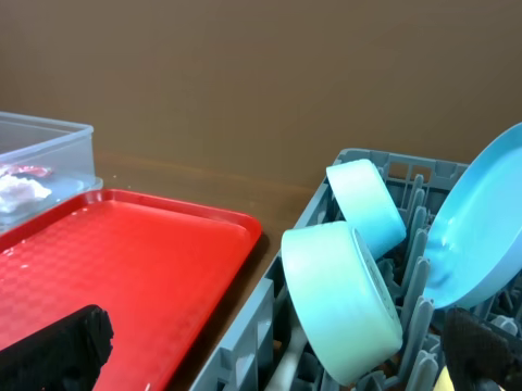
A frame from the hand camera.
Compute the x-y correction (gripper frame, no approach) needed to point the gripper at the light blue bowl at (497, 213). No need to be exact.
21 centimeters right, 9 centimeters down

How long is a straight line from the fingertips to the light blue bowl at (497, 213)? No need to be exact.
approx. 33 centimeters

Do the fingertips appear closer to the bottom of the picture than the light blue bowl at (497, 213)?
yes

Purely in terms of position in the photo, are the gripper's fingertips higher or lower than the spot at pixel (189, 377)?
higher

